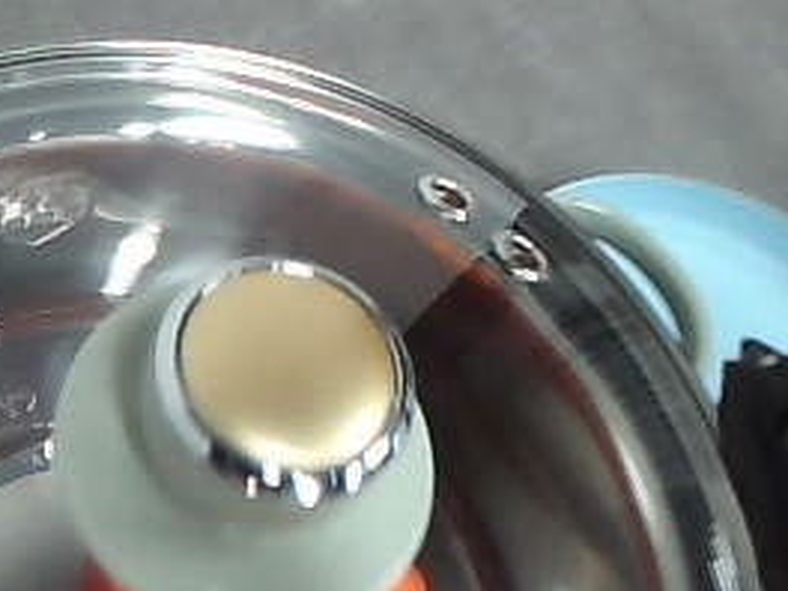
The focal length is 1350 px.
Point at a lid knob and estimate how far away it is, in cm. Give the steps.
Position in the image: (285, 377)
Opposite edges: (198, 290), (376, 467)
Size in pixels = sqrt((376 - 198)^2 + (467 - 290)^2) = 251 px
True size: about 4.3 cm
Depth = focal length * true size / size in pixels = 1350 * 4.3 / 251 = 23.1 cm
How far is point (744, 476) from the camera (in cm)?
13.0
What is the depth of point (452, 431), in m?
0.360
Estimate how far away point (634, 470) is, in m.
0.323
